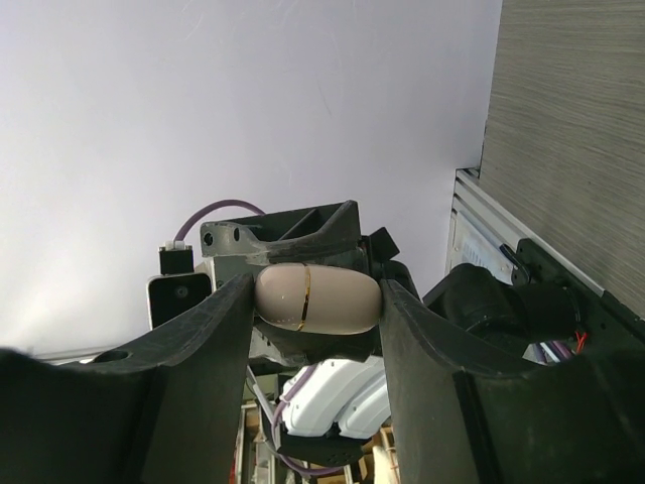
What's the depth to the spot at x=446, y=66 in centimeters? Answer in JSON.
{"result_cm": 58.4}

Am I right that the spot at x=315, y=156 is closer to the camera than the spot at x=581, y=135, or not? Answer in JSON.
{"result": false}

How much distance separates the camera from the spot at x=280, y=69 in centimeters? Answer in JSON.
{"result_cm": 56.0}

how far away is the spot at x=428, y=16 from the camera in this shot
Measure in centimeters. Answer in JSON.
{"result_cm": 54.9}

